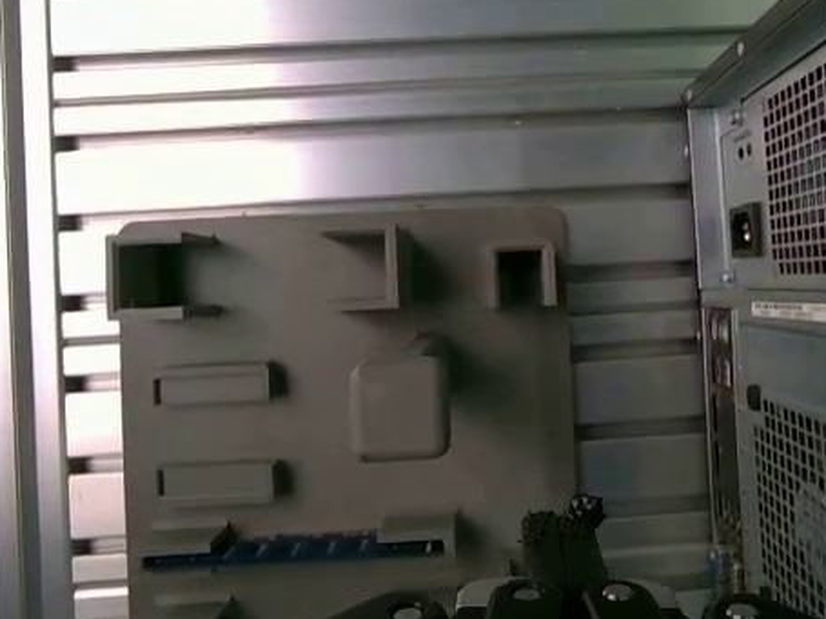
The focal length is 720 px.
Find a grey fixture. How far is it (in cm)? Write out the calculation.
Pixel: (480, 434)
Endpoints: (123, 439), (574, 410)
Span in pixels = √((574 - 123)² + (439 - 410)²) = 452 px
Physical span ≈ 21.9 cm
Distance from the camera = focal length × physical span / span in pixels = 720 × 21.9 / 452 = 34.9 cm
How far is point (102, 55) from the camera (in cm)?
35.8
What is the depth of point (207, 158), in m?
0.358
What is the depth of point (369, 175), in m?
0.361
